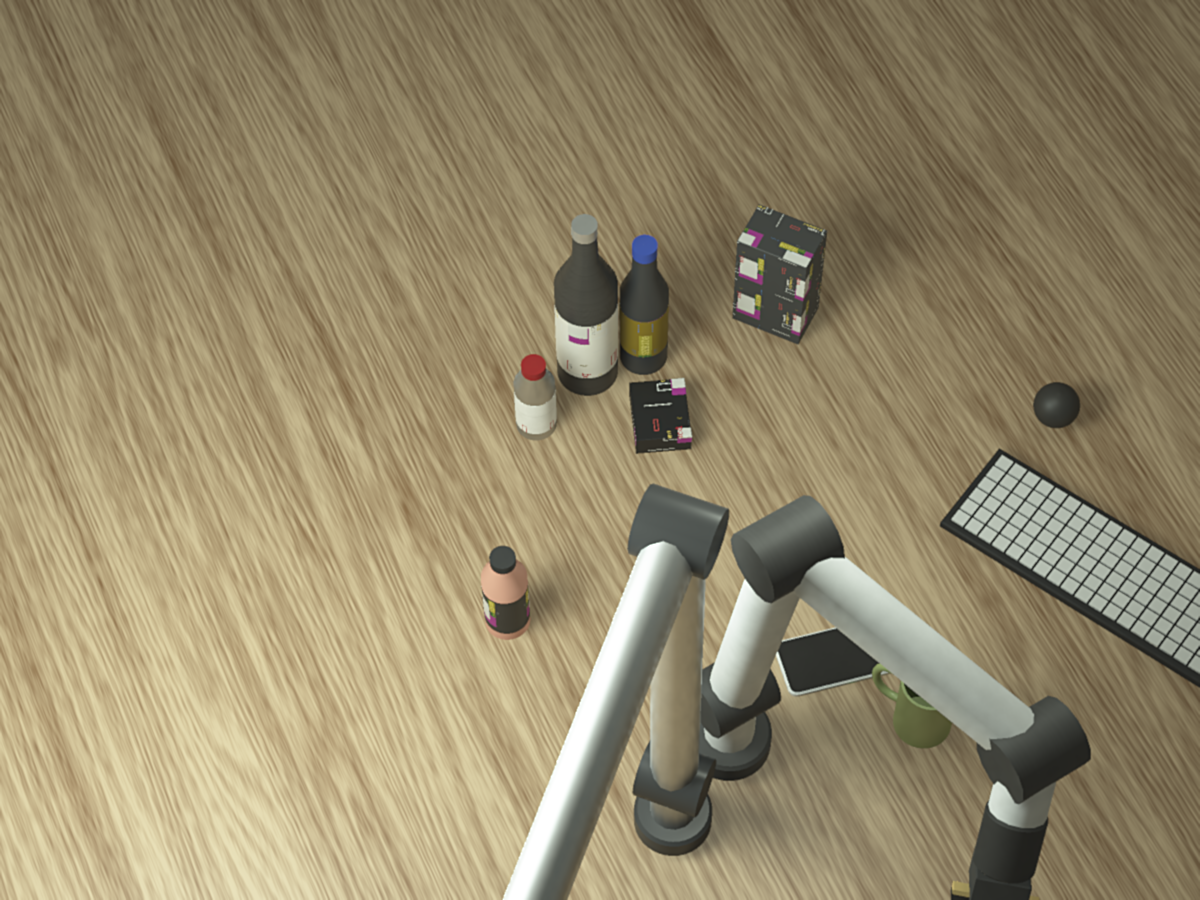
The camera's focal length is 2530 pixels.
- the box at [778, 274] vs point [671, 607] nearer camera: point [671, 607]
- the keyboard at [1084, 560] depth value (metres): 3.0
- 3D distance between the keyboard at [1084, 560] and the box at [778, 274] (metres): 0.5
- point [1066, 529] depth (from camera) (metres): 3.0
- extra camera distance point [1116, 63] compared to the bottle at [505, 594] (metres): 0.5
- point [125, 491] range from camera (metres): 3.1
